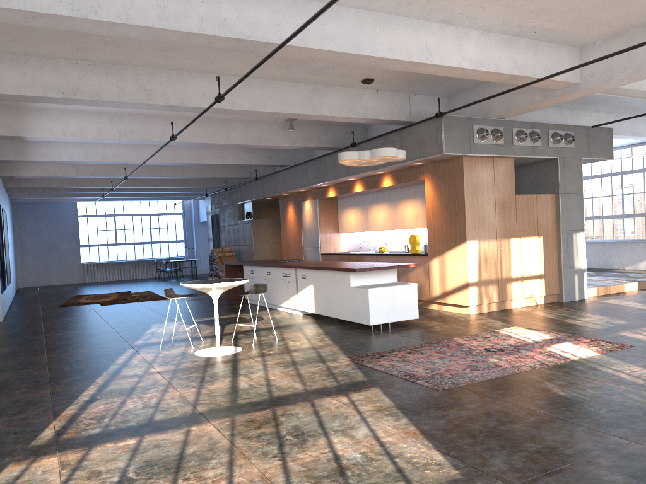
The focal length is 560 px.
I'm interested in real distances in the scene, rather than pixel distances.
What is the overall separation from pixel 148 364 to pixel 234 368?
4.07 ft

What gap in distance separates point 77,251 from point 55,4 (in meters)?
21.9

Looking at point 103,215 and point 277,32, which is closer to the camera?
point 277,32

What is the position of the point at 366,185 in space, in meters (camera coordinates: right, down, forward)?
(0.44, -1.50, 12.17)

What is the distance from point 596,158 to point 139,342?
9006 mm

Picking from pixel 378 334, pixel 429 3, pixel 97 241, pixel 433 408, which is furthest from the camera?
pixel 97 241

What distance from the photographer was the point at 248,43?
18.6ft

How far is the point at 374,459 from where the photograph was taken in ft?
11.9

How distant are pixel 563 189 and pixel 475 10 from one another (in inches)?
200

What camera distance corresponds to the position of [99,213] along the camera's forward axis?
25031mm

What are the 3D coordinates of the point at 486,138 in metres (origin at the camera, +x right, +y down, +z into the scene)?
(2.36, -1.95, 9.41)

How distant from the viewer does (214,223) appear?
67.7 feet

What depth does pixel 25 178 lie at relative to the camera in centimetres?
1714

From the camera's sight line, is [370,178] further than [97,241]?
No

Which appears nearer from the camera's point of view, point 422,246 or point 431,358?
point 431,358

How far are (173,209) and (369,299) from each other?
20.4 metres

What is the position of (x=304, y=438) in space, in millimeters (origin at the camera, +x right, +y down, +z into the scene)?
(-307, 1342, 4066)

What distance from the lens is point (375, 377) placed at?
571 centimetres

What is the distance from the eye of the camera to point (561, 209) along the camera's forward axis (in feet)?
34.4

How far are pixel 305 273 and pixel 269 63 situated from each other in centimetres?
383

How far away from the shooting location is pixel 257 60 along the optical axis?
780cm

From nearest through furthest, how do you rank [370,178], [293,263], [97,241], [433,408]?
1. [433,408]
2. [293,263]
3. [370,178]
4. [97,241]

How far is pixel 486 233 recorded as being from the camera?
967 cm
